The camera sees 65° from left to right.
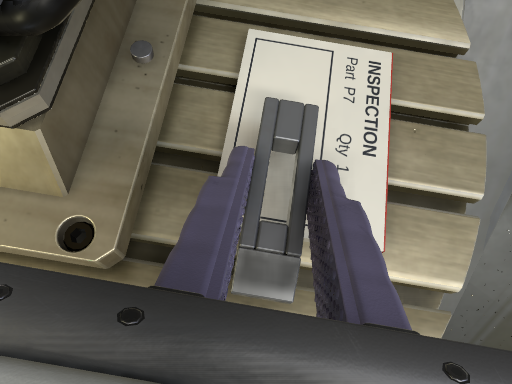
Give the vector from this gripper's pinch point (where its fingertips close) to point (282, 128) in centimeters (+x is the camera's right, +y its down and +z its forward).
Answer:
(0.1, -2.5, 0.3)

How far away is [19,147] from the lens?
0.205 m

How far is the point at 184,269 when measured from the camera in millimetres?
103

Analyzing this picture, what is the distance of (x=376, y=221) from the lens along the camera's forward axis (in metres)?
0.243

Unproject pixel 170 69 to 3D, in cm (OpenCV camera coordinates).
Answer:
(-5.6, -8.1, 26.4)

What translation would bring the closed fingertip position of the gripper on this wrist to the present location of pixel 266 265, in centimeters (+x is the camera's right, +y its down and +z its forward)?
(-0.8, 4.3, -2.1)

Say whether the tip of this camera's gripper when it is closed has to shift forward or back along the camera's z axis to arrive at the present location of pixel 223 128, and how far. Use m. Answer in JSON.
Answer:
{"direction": "forward", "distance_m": 0.061}

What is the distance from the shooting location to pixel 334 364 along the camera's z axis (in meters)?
0.068

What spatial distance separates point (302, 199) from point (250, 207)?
2.6 centimetres

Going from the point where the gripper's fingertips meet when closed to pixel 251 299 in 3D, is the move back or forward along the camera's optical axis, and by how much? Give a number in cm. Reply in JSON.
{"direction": "forward", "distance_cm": 2.2}

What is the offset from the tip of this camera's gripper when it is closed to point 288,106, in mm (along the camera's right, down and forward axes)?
(5, -37, 8)

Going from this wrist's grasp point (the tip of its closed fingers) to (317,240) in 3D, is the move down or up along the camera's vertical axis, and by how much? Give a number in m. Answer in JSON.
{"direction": "down", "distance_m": 0.027}

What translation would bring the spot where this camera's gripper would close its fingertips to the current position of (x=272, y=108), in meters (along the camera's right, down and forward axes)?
(-0.004, -0.036, 0.007)

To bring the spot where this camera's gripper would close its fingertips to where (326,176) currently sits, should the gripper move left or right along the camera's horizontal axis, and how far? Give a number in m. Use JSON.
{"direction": "right", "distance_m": 0.019}

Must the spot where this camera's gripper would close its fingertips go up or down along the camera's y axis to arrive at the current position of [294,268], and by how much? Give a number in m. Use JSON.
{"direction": "down", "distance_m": 0.044}

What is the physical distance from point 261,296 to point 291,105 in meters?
0.101

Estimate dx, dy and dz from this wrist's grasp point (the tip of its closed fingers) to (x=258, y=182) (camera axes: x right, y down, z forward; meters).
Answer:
(-0.012, 0.004, -0.009)

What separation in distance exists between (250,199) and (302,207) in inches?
1.01

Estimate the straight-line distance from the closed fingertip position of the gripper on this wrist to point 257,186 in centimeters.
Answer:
1.7

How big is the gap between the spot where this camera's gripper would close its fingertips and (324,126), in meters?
0.074
